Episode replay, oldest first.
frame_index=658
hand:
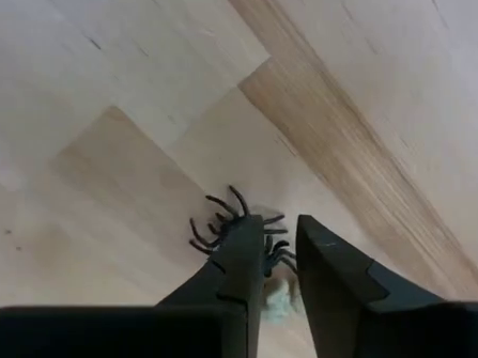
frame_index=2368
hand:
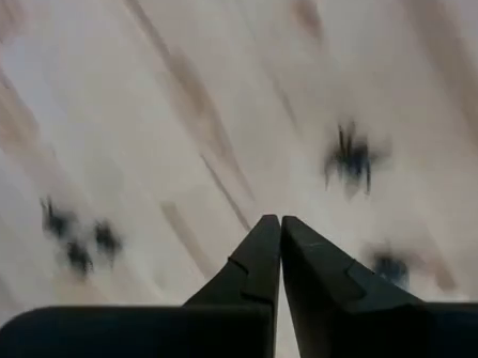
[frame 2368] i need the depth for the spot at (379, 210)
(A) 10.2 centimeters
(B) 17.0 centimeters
(B)
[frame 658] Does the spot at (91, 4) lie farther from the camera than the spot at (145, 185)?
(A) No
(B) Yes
(A)
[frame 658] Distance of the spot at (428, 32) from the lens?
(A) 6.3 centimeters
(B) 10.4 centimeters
(B)
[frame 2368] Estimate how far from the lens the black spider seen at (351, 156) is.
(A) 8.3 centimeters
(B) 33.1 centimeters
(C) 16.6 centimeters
(C)
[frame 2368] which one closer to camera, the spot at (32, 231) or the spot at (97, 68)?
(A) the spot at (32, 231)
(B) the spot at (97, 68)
(B)
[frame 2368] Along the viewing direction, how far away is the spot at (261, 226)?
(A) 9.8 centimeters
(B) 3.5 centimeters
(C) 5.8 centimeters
(A)
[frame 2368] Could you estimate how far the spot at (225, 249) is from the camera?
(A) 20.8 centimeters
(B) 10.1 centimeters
(A)
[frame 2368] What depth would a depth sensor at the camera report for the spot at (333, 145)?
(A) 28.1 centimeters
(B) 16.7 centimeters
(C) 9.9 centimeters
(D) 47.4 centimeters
(B)
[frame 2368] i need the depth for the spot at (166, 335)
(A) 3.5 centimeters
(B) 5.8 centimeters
(A)
